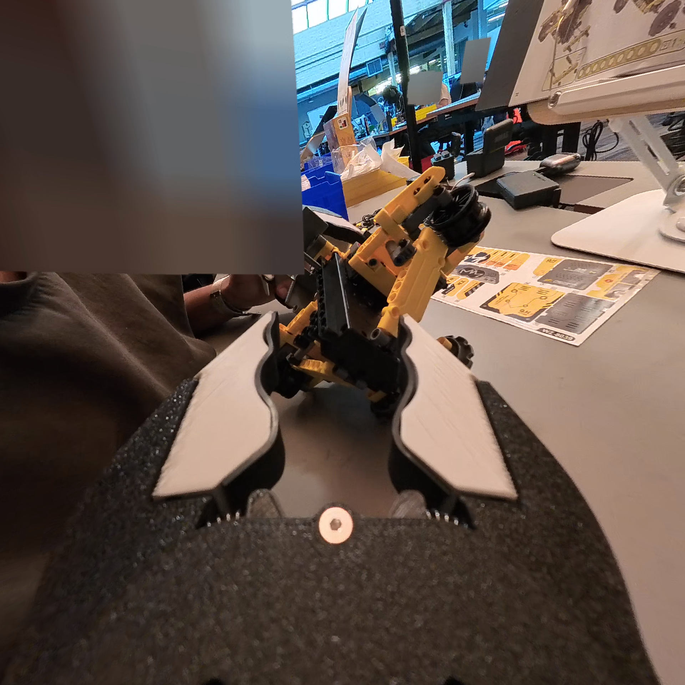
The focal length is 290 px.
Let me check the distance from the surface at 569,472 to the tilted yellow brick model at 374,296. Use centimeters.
Looks like 15.0 centimeters.
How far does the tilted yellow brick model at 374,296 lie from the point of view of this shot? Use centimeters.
20.0 centimeters.
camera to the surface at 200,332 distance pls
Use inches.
It's about 17.9 inches away.
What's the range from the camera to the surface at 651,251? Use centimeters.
The camera is 26.9 centimeters from the surface at 651,251.
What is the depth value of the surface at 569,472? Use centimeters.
I'd estimate 15.6 centimeters.
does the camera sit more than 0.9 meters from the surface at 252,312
nope
